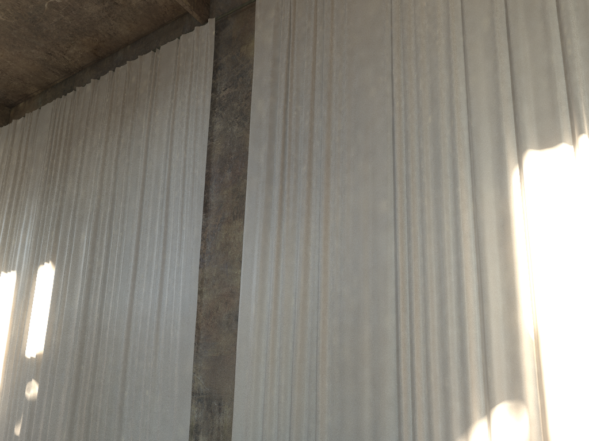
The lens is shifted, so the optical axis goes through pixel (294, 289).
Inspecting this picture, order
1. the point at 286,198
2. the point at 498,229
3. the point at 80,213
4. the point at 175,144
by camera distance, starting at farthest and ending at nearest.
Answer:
the point at 80,213, the point at 175,144, the point at 286,198, the point at 498,229

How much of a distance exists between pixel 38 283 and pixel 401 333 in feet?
27.6

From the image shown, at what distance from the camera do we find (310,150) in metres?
7.68

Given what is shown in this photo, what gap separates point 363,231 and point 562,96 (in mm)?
2790

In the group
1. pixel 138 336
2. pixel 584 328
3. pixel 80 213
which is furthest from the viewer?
pixel 80 213

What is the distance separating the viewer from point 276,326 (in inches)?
289

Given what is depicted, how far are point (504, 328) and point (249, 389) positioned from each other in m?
3.58

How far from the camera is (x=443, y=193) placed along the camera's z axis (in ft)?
20.8

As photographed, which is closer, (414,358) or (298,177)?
(414,358)

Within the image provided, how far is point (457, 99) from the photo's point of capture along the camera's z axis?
653 cm

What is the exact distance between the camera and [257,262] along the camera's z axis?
7.72m

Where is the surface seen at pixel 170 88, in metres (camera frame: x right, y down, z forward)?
(-2.44, -3.94, 9.93)

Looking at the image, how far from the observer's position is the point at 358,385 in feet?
21.1

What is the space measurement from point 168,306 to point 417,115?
4.99 metres

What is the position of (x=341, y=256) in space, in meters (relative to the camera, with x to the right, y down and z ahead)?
(0.65, -0.44, 7.00)

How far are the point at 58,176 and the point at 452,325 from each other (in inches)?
375

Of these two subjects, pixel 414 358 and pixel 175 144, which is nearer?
pixel 414 358

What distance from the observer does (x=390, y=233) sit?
6673mm

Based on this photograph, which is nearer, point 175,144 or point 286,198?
point 286,198

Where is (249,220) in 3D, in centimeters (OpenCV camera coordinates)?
(-71, -108, 804)

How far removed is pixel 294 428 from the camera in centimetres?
675

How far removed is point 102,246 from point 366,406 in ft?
21.2

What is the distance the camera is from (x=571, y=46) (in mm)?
5837
